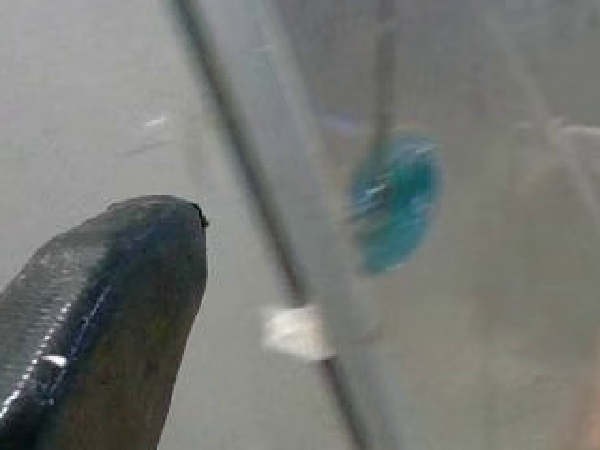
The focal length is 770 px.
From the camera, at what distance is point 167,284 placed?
3.43 inches

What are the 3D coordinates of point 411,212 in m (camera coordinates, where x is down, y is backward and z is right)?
(-0.006, -0.360, 0.054)

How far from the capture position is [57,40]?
34.9cm

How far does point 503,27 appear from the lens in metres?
0.407

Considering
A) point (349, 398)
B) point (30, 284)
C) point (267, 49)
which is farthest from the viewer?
point (349, 398)

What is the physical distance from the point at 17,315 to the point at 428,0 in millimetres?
307

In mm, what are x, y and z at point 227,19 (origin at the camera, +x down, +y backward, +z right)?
(-75, -282, -26)

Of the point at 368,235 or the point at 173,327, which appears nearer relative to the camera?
the point at 173,327

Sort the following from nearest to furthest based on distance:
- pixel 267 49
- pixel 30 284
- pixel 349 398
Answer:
1. pixel 30 284
2. pixel 267 49
3. pixel 349 398

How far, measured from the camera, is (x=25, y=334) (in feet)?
0.222

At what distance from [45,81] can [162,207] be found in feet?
1.026

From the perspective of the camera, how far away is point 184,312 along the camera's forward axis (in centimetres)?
9.7

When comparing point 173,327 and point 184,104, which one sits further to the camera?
point 184,104

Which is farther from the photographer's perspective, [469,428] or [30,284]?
[469,428]

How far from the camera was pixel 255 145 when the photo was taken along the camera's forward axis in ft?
1.032

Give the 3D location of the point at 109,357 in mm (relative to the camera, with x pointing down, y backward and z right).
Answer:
(12, -72, -17)

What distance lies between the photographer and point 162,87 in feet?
1.054

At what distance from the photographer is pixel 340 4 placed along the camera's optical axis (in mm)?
298

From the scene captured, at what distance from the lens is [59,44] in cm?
35.0

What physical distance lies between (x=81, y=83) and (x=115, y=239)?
0.298 metres

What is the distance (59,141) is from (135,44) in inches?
4.49

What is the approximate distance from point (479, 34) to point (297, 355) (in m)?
0.190

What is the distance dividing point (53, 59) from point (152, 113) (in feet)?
0.204
